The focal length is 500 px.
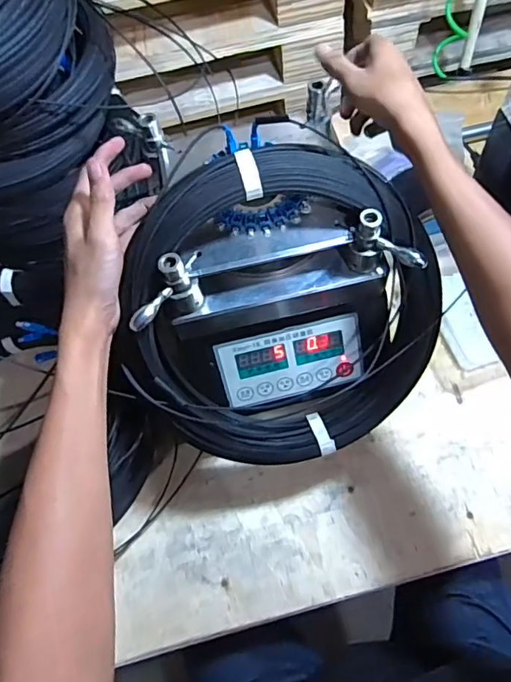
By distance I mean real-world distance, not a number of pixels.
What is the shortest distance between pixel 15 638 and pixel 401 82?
0.493 m

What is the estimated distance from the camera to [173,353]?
50.1cm

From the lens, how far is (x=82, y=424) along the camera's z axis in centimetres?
40.0

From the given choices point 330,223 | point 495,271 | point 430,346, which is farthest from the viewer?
point 430,346

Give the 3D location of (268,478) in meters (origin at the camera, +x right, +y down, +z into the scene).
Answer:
(0.019, 0.171, 0.640)

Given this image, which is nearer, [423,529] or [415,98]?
[415,98]

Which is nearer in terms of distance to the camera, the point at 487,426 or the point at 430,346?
the point at 430,346

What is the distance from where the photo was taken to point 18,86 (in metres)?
0.553

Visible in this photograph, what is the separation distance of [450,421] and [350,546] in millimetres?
201

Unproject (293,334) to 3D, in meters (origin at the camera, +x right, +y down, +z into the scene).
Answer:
(0.041, -0.007, 0.521)

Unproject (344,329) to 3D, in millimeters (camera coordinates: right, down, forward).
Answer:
(95, -13, 522)

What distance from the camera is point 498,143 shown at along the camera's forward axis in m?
0.630

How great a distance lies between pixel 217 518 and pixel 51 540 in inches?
11.26

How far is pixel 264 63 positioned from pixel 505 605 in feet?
3.348

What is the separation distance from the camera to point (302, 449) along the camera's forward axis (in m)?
0.531

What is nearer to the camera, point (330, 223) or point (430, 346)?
point (330, 223)

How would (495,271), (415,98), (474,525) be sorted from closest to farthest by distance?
(495,271), (415,98), (474,525)

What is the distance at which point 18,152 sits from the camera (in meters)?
0.605

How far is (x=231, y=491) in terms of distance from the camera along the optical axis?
636 mm

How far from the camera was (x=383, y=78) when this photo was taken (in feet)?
1.351

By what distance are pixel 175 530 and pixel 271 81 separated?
2.753ft

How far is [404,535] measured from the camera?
0.592 m

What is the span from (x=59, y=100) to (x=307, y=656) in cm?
72.6
